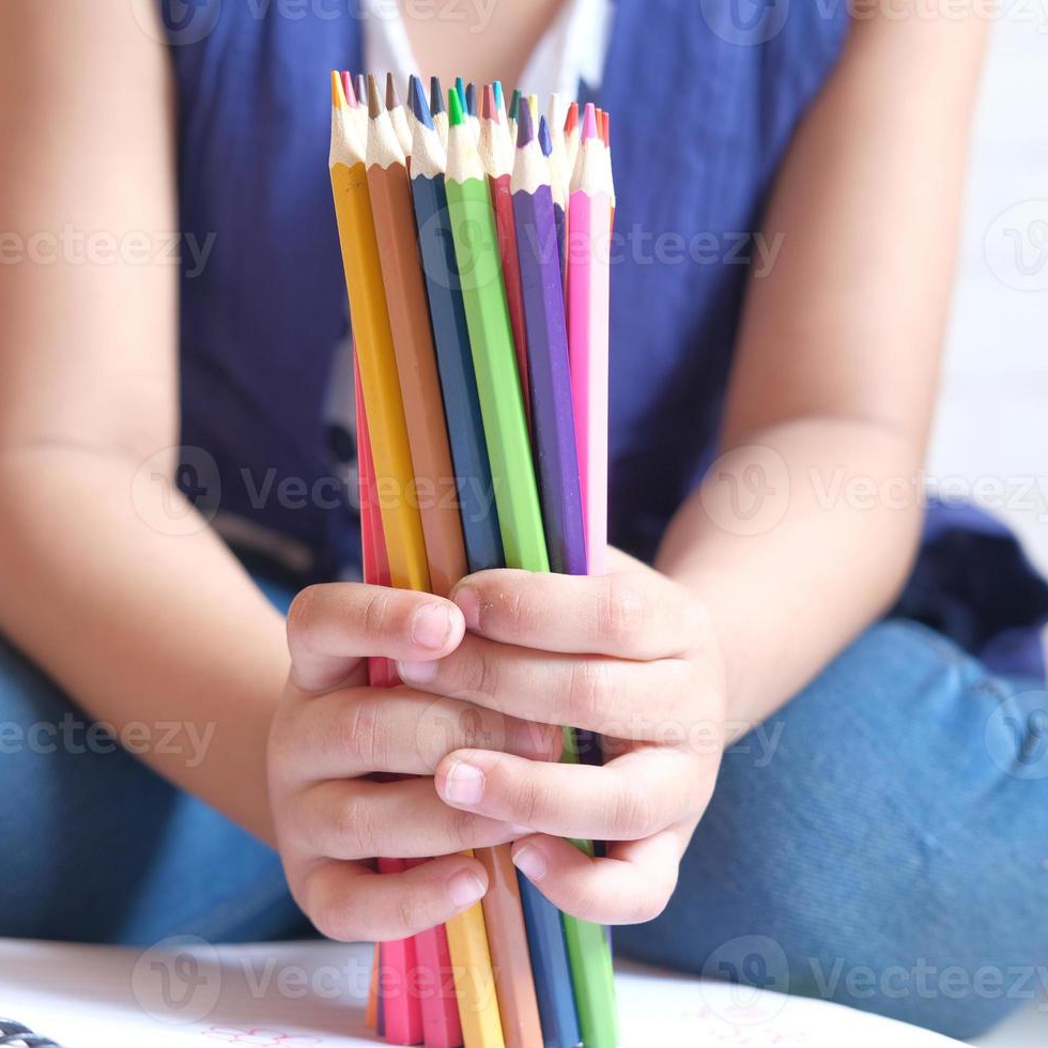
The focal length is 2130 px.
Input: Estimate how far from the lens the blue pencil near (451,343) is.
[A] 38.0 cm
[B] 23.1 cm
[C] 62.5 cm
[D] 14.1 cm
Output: A
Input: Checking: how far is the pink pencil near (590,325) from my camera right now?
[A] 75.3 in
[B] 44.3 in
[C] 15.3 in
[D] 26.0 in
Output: C
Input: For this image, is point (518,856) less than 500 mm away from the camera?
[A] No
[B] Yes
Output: B
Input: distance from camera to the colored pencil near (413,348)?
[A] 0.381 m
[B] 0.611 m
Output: A
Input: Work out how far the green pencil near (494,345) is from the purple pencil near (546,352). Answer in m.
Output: 0.010 m
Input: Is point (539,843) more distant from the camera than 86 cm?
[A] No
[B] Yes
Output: A
